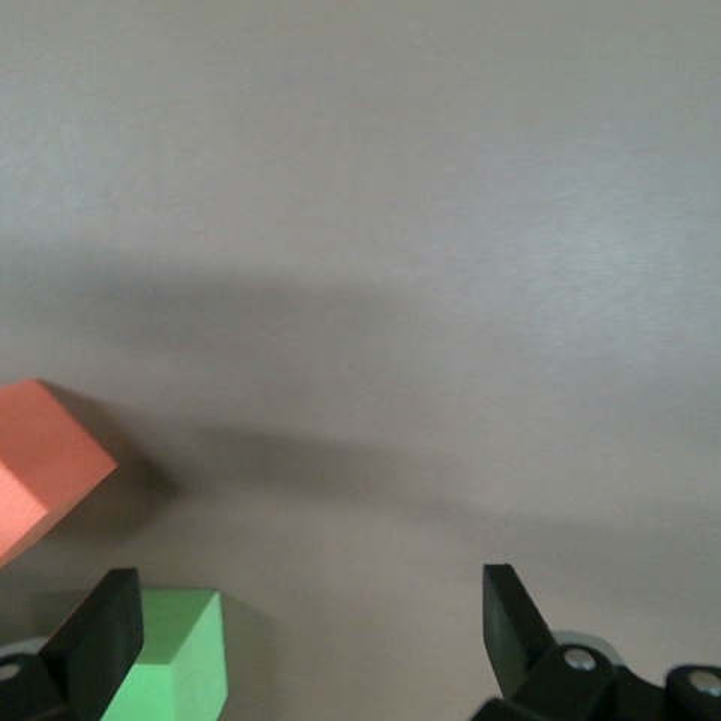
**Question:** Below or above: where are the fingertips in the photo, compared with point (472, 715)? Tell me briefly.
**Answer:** In the photo, the fingertips are above point (472, 715).

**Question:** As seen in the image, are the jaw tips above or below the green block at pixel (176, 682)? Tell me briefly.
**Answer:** In the image, the jaw tips are above the green block at pixel (176, 682).

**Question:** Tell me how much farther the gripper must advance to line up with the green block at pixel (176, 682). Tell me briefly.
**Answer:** 6.4 cm from the fingertips.

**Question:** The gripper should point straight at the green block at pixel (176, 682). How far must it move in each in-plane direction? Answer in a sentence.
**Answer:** Shift it 6.0 cm to the left and 7.9 cm down.

